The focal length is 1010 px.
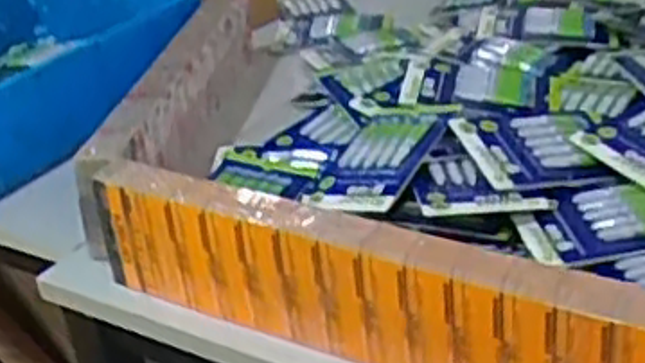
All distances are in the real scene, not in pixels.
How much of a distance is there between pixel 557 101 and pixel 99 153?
0.522 meters

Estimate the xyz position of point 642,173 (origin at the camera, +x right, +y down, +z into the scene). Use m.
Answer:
(0.295, -0.007, 0.947)

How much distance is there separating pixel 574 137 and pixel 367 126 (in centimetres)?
21.8

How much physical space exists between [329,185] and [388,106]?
141 mm

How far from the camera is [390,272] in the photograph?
0.762 m

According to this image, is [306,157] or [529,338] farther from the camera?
[306,157]

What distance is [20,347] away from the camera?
1.508 m

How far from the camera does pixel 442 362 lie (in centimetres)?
77.3

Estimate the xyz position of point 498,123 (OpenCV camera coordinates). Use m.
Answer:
(0.178, -0.059, 1.037)

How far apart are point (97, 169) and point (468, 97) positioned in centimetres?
40.4

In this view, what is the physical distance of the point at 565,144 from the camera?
997mm

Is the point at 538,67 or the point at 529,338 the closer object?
the point at 529,338

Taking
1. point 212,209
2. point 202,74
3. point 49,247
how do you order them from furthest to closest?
point 202,74, point 49,247, point 212,209

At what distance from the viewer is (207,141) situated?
112.4 centimetres

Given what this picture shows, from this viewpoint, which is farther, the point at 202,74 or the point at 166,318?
the point at 202,74

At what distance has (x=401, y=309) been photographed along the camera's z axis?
2.540 feet

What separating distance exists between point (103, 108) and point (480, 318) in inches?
26.54

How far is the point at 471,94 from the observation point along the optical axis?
1.093 metres

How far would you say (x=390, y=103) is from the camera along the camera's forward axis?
112.8 centimetres

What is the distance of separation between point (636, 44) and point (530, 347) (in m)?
0.609

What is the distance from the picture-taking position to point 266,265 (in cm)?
83.5

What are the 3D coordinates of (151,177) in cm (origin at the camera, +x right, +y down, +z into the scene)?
(-15.2, -0.4, 89.1)

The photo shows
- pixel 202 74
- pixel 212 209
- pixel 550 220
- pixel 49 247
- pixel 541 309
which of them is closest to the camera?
pixel 541 309
